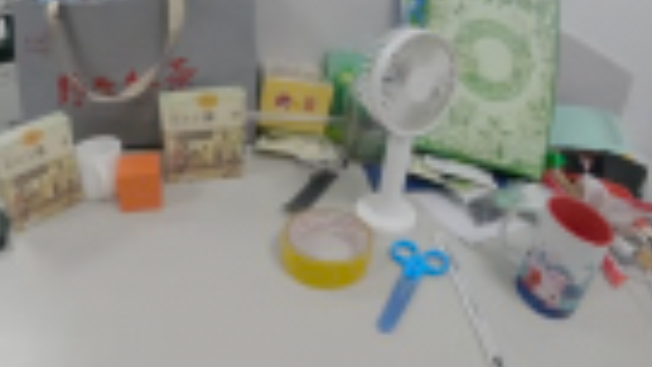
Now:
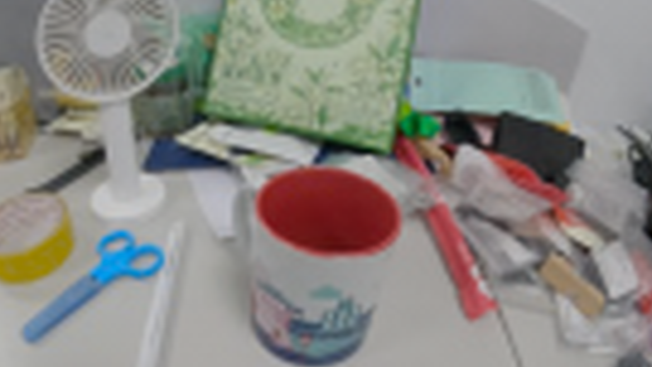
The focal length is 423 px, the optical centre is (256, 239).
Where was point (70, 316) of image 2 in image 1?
[405, 306]
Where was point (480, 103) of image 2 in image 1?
[580, 140]
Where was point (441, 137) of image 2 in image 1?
[563, 167]
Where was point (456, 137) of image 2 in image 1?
[570, 166]
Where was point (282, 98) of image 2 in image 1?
[471, 137]
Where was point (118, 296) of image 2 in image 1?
[429, 290]
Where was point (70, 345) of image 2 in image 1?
[420, 327]
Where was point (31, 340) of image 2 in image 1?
[385, 330]
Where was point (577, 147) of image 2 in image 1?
[642, 173]
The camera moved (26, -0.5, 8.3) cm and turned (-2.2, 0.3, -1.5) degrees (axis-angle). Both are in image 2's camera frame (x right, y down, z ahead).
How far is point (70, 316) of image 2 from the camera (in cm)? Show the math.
In image 1: (405, 306)
Lens distortion: too large to triangulate
Depth by eye ≈ 27.5 cm
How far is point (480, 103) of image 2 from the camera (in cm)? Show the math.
In image 1: (580, 140)
Lens distortion: too large to triangulate
Depth by eye ≈ 43.9 cm
